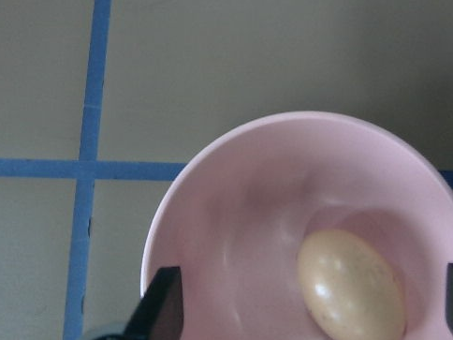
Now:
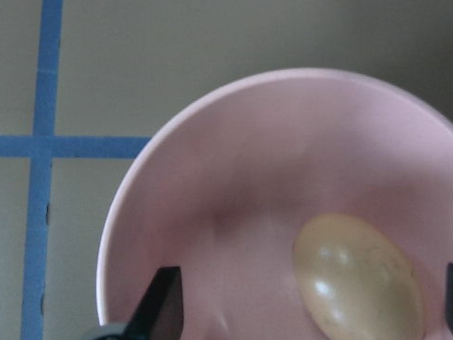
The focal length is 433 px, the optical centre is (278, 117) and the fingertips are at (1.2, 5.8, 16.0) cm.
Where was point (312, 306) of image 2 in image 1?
[312, 304]
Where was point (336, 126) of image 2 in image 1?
[333, 157]
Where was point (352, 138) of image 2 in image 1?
[346, 166]
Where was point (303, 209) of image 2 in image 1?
[306, 224]
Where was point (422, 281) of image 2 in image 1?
[402, 285]
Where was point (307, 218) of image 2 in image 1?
[309, 232]
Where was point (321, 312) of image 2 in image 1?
[319, 309]
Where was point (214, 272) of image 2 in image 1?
[230, 277]
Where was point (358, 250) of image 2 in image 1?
[349, 259]
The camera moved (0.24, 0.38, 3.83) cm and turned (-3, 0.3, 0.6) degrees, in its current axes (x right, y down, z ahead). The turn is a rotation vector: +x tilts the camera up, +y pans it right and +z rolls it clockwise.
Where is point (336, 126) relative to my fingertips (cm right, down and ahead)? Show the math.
Same point in image 1: (333, 157)
Lens distortion: small
With the camera's turn undone = (333, 157) rotated by (3, -0.3, -0.6) degrees = (331, 134)
Shift in y = 134 − 126 = 8 px, too small to triangulate
Estimated depth ≈ 16.6 cm
Right of the camera = (x − centre x) × depth ÷ focal length = (336 − 278) × 16.6 ÷ 433 = 2.2 cm
Down from the camera = (y − centre y) × depth ÷ focal length = (126 − 117) × 16.6 ÷ 433 = 0.3 cm
From the fingertips = (right, down, depth) − fingertips = (2.2, 0.3, 16.6) − (1.2, 5.8, 16.0) = (1.0, -5.5, 0.6) cm
Would the fingertips close on that exact spot? no
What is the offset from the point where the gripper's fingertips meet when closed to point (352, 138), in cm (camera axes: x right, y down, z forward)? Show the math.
Same point in image 1: (346, 166)
Lens distortion: small
With the camera's turn undone = (346, 166) rotated by (3, -0.3, -0.6) degrees = (344, 142)
Shift in x = 344 − 352 = -8 px, too small to triangulate
Estimated depth ≈ 17.0 cm
Right of the camera = (x − centre x) × depth ÷ focal length = (352 − 278) × 17.0 ÷ 433 = 2.9 cm
Down from the camera = (y − centre y) × depth ÷ focal length = (138 − 117) × 17.0 ÷ 433 = 0.8 cm
From the fingertips = (right, down, depth) − fingertips = (2.9, 0.8, 17.0) − (1.2, 5.8, 16.0) = (1.7, -5.0, 1.0) cm
Would the fingertips close on that exact spot? no
